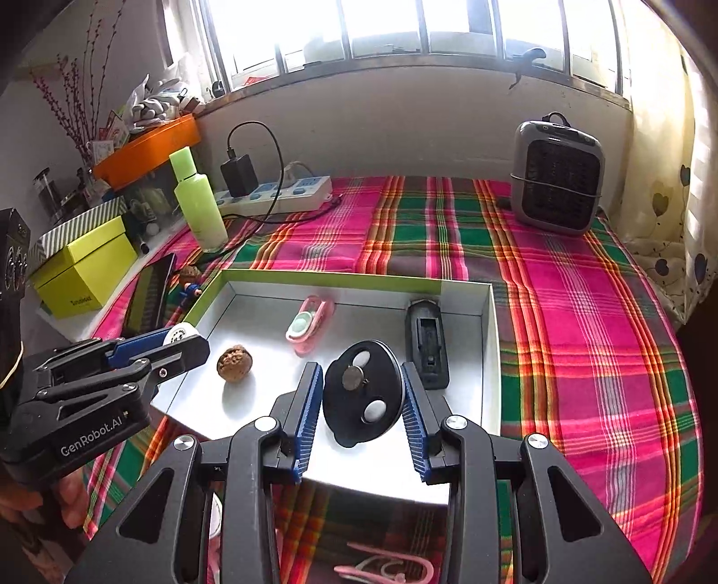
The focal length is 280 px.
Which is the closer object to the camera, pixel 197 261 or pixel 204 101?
pixel 197 261

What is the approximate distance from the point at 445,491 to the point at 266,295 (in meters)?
0.221

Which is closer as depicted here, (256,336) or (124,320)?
(256,336)

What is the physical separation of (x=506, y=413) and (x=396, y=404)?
0.343ft

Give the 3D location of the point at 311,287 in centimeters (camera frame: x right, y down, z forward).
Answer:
(-3.8, -1.2, 23.2)

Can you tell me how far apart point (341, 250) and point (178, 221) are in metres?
0.434

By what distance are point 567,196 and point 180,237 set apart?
0.598 m

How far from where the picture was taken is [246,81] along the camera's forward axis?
474 mm

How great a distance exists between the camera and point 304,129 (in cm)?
47.2

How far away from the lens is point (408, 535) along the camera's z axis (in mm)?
110

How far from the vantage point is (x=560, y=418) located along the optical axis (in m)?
0.136

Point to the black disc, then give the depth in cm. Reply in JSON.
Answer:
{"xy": [362, 393], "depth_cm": 10.5}

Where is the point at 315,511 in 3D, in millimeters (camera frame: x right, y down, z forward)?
(-25, 124, 127)

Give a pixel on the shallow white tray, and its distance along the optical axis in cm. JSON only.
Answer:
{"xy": [492, 342], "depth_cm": 16.1}

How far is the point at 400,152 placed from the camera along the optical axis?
47.0cm

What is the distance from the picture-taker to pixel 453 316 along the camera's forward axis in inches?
8.27

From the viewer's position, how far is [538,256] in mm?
249

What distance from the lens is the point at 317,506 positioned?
0.129 m

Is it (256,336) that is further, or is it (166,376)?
(256,336)
